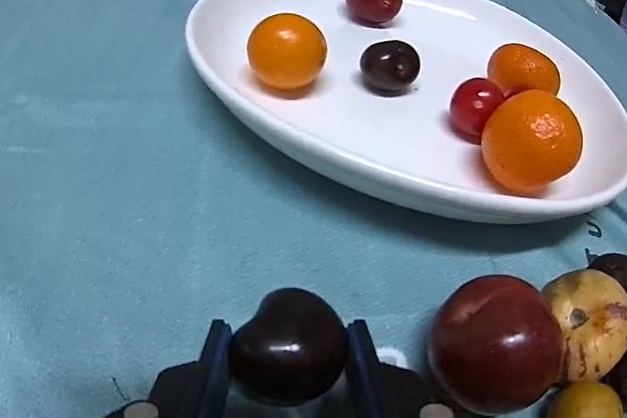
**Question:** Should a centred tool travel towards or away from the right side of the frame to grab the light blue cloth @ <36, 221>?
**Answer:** away from

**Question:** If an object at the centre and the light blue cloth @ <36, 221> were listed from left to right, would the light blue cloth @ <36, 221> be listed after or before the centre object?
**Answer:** before

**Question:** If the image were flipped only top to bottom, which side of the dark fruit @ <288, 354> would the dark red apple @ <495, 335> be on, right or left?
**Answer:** right

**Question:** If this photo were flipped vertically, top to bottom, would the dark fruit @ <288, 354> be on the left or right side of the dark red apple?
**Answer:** left

